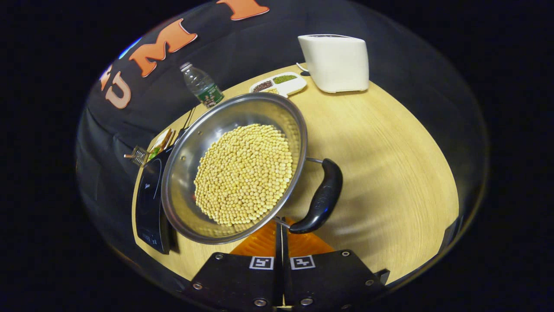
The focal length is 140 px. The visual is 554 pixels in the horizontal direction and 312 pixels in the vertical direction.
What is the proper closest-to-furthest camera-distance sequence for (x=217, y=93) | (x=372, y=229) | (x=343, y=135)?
(x=372, y=229) < (x=343, y=135) < (x=217, y=93)

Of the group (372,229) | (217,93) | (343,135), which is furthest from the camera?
(217,93)

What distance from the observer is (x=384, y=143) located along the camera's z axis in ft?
0.530

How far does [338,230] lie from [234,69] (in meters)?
0.712

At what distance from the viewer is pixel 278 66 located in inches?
19.46

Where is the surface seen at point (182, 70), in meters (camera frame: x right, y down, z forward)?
(-0.229, -0.240, 0.202)

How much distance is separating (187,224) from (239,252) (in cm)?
13.7

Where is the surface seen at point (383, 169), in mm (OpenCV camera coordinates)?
(142, 15, 146)

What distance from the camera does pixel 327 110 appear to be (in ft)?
0.773

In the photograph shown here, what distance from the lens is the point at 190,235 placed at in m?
0.122

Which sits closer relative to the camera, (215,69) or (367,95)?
(367,95)

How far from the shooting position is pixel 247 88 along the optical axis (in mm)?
435

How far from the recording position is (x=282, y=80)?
13.44 inches

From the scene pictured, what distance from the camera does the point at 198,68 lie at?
42.1 cm

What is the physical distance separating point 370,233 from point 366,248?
22 mm

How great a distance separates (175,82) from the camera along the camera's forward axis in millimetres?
439

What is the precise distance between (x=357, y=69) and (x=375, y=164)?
20.4cm

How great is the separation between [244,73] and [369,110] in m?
0.566

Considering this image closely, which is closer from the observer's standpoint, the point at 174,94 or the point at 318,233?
the point at 318,233

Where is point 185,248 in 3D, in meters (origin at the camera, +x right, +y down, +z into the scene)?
(-0.191, 0.208, 0.177)

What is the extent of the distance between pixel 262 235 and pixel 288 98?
0.313 meters

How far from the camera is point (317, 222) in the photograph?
0.095 metres

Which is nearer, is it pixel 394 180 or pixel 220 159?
pixel 394 180
